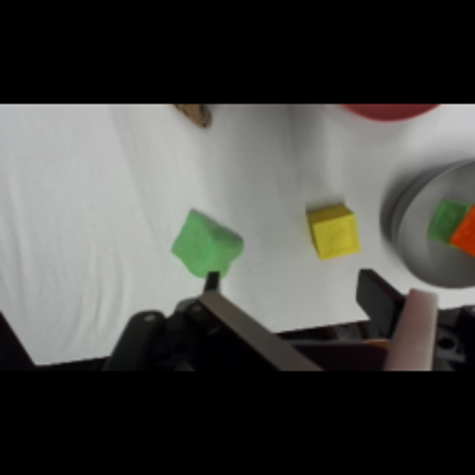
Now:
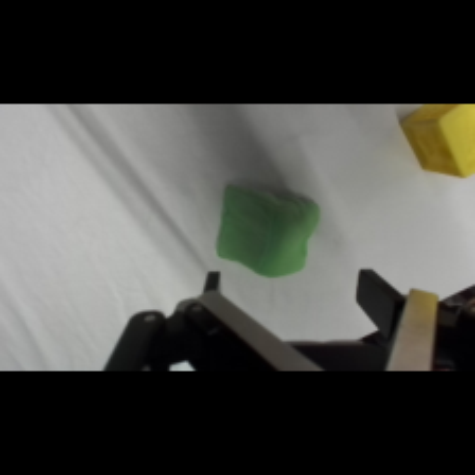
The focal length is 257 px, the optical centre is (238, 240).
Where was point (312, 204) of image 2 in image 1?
[240, 241]
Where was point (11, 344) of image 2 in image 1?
[1, 259]
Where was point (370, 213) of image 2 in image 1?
[275, 259]
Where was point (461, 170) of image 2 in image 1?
[320, 255]
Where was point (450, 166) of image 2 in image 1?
[317, 250]
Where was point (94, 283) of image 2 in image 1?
[81, 238]
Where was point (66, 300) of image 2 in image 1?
[56, 242]
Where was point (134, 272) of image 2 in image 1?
[111, 241]
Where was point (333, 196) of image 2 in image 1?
[256, 240]
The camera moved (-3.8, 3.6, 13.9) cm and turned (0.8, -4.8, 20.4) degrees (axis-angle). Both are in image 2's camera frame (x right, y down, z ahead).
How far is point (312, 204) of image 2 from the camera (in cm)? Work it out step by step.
Same point in image 1: (240, 241)
Lens distortion: small
Corrected for the turn = (240, 241) rotated by (-0.8, 4.8, -20.4) degrees = (262, 240)
Parallax in x = 262 - 312 = -50 px
Pixels from centre = 262 - 238 = 24 px
Depth = (focal length · move right - pixels from centre · move ahead) / parallax = (257 · (-3.8) - 24 · 13.9) / (-50) = (-976.6 - 333.6) / (-50) = -1310.2 / (-50) = 26.2 cm
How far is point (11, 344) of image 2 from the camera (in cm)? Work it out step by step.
Same point in image 1: (1, 259)
Lens distortion: small
Corrected for the turn = (1, 259) rotated by (-0.8, 4.8, -20.4) degrees = (57, 334)
Parallax in x = 57 - 11 = 46 px
Pixels from centre = 57 - 238 = -181 px
Depth = (focal length · move right - pixels from centre · move ahead) / parallax = (257 · (-3.8) - (-181) · 13.9) / 46 = (-976.6 - (-2515.9)) / 46 = 1539.3 / 46 = 33.5 cm
